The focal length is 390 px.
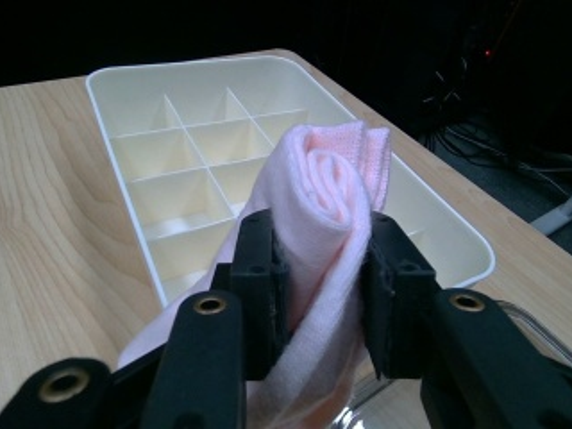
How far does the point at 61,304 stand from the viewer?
254 mm

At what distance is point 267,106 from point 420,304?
1.202 ft

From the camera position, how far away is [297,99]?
38.9 centimetres

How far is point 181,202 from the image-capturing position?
30.9 cm

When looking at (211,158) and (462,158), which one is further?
(462,158)

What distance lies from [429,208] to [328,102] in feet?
0.460

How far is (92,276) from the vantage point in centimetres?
27.3

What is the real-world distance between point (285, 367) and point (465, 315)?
0.115 feet

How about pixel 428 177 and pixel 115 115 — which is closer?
pixel 115 115

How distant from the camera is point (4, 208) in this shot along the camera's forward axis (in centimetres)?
30.2

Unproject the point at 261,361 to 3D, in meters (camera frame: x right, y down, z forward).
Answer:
(-0.005, 0.028, 0.073)

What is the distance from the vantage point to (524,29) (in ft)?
4.890

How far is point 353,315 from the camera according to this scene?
0.083 m

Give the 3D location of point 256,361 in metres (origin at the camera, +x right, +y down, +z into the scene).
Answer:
(-0.006, 0.028, 0.073)

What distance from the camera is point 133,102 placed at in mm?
346

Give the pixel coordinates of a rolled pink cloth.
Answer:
[331,192]

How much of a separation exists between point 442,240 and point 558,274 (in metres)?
0.160

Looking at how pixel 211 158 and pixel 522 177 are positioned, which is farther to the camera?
pixel 522 177
